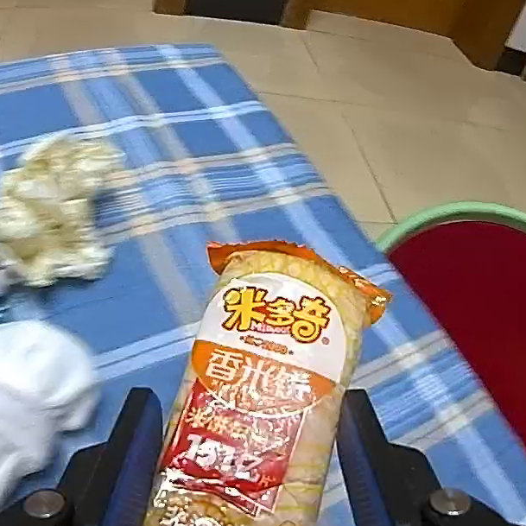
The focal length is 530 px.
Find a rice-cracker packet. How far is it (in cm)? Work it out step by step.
Position in the image: (263, 427)
Opposite edges: (169, 420), (330, 462)
Size in pixels = √((330 − 169)² + (462 − 420)²) = 166 px
Real size ≈ 3.5 cm
Distance from the camera = focal length × real size ÷ size in pixels = 530 × 3.5 ÷ 166 = 11.2 cm
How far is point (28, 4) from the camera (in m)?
1.522
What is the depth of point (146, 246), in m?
0.252
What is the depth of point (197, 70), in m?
0.371
